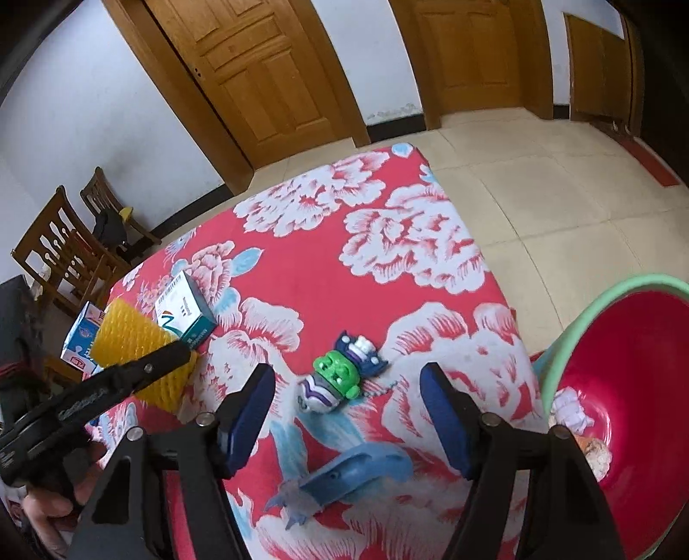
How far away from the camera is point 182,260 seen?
28.7cm

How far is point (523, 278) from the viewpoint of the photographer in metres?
0.682

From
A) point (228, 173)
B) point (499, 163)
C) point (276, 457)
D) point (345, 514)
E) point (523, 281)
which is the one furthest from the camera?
point (228, 173)

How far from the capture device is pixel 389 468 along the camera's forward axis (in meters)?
0.094

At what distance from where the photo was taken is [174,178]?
1448mm

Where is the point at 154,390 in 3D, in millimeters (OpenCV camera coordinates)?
(-138, 66, 146)

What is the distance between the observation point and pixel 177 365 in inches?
5.99

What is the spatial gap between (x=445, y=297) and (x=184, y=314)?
0.194 m

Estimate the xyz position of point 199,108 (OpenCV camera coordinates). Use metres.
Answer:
(-0.939, -1.229, 1.171)

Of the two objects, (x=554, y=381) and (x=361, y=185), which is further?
(x=361, y=185)

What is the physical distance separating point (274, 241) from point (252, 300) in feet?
0.202

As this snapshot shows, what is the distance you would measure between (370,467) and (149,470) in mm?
90

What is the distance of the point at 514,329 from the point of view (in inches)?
4.71

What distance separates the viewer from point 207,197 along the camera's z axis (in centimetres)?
163.5

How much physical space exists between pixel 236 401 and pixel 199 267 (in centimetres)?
22.3

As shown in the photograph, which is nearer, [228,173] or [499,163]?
[499,163]

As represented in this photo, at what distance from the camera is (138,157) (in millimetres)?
1222
